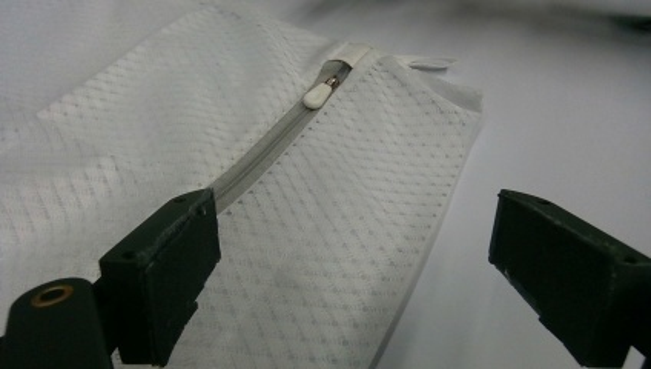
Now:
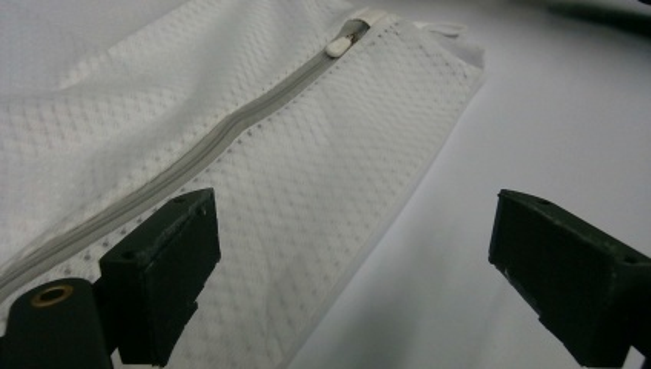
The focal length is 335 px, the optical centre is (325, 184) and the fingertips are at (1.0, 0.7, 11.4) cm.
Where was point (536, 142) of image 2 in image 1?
[541, 173]
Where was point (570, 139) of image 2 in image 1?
[573, 164]
